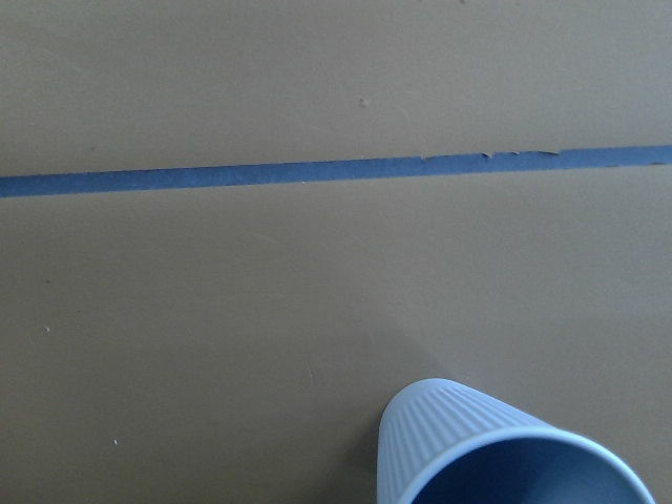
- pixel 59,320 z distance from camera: 0.237 meters.
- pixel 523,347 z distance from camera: 0.245 meters.
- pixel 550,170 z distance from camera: 0.246 meters.
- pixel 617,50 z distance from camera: 0.247 meters.
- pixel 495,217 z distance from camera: 0.245 meters.
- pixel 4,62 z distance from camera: 0.237 meters.
